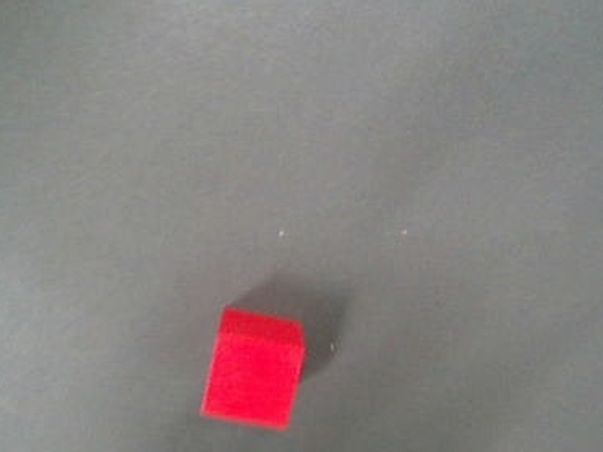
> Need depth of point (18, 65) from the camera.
0.257 m
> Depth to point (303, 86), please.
0.263 m
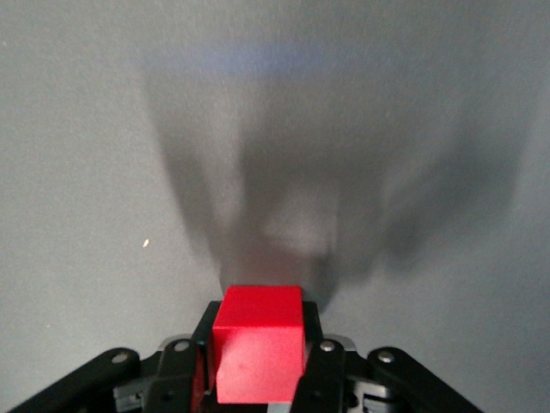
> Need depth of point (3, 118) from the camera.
0.131 m
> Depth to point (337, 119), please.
0.119 m
